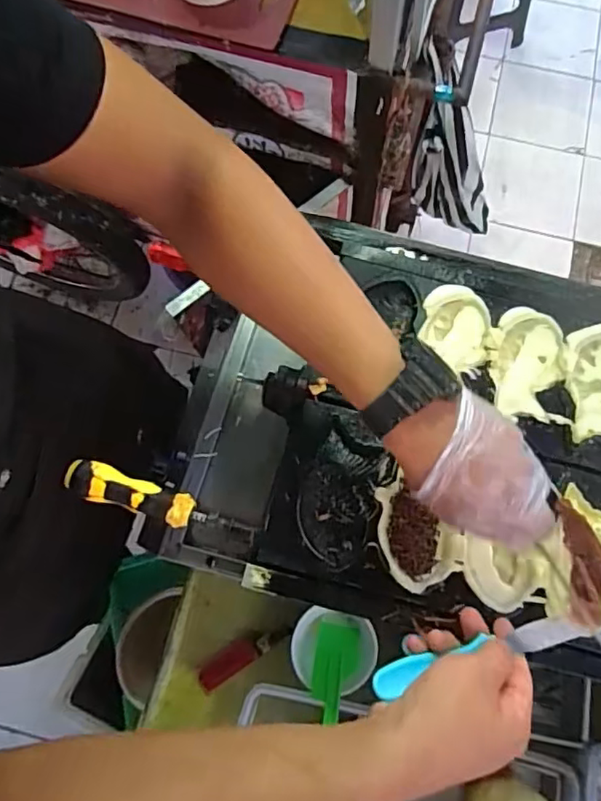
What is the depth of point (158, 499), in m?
0.520
